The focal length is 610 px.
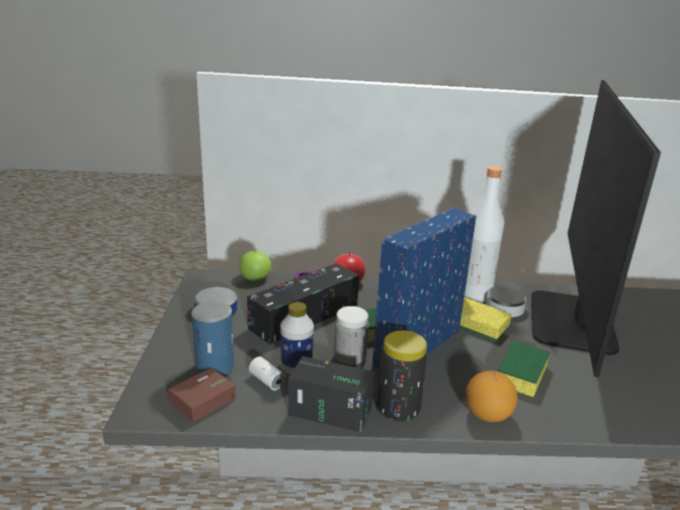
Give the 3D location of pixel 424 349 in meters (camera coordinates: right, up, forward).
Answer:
(0.132, -0.148, 0.948)

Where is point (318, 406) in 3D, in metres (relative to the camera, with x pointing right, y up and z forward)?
(-0.034, -0.240, 0.972)

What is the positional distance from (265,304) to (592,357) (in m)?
0.594

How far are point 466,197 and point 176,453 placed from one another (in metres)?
1.344

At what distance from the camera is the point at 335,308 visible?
127.2cm

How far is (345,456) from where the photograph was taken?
2022mm

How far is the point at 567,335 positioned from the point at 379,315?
1.397 feet

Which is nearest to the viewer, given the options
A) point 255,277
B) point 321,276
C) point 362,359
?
point 362,359

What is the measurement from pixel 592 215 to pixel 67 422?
1962mm

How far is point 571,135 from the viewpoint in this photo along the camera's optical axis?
1538 mm

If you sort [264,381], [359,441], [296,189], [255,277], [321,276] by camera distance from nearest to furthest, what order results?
[359,441], [264,381], [321,276], [255,277], [296,189]

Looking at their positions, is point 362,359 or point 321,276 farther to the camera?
point 321,276

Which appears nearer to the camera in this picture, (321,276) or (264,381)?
(264,381)

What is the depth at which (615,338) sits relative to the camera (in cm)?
122.2

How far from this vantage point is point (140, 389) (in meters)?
1.048

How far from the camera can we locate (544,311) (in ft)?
4.299

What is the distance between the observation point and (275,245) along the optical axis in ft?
5.539

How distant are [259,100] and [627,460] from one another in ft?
5.471

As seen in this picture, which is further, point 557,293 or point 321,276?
point 557,293

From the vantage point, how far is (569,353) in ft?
3.888

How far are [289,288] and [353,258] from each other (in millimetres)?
207

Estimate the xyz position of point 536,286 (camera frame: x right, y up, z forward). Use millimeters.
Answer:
(468, -76, 1431)

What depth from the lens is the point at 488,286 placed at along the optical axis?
1.340 m
